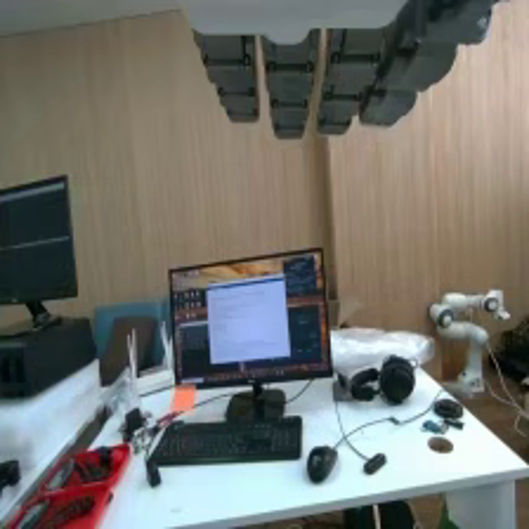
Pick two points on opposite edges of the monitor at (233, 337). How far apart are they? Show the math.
Actual size ≈ 52.6 cm
Endpoints: (175, 342), (328, 329)
Size in pixels = √((328 − 175)² + (342 − 329)²) = 154 px
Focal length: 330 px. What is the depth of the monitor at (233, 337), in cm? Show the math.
Distance = focal length × actual size / size in pixels = 330 × 52.6 / 154 = 112.7 cm
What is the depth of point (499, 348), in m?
2.673
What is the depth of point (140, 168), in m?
2.354
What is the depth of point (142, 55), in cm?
230.7
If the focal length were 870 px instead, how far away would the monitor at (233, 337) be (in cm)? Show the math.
Distance = focal length × actual size / size in pixels = 870 × 52.6 / 154 = 297.2 cm
